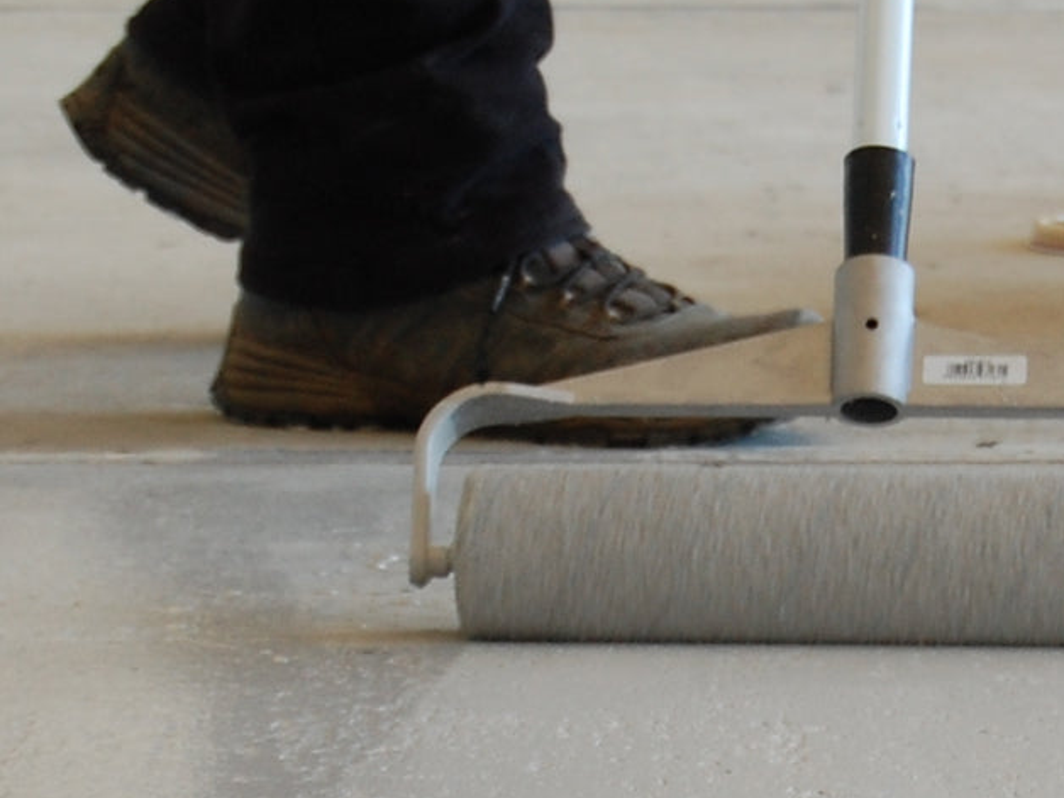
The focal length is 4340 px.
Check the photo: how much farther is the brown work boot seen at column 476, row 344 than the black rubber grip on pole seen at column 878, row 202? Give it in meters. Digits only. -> 0.34
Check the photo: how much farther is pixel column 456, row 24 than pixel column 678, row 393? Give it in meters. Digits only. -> 0.36
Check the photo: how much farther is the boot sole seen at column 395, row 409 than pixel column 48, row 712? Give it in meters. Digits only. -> 0.55
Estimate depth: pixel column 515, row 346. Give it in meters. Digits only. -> 2.31
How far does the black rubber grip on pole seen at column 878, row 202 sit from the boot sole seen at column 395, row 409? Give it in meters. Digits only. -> 0.47
